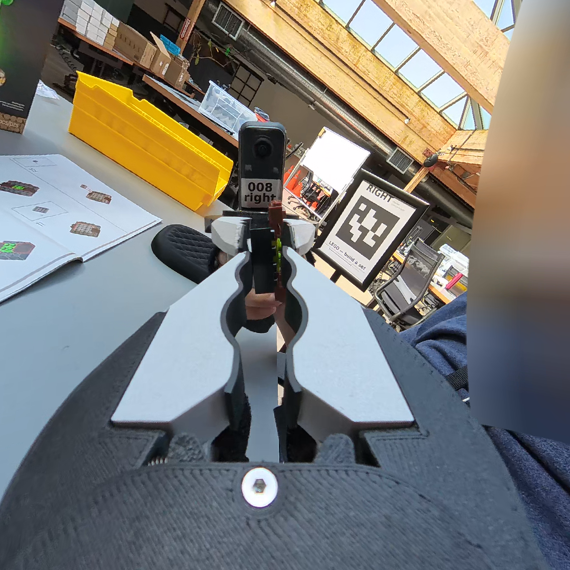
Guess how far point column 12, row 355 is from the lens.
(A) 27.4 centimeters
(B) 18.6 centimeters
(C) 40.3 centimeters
(B)
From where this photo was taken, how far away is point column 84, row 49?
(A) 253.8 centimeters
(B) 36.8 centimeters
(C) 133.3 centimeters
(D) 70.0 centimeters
(A)
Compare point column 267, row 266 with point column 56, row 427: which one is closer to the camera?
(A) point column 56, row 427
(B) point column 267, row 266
(A)
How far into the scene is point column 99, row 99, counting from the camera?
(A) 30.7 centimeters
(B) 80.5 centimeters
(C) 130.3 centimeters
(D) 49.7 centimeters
(D)
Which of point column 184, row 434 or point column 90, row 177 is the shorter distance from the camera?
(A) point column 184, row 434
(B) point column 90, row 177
(A)
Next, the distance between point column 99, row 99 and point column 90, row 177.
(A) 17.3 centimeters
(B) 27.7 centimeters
(A)
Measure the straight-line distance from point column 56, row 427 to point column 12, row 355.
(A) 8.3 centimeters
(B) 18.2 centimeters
(B)
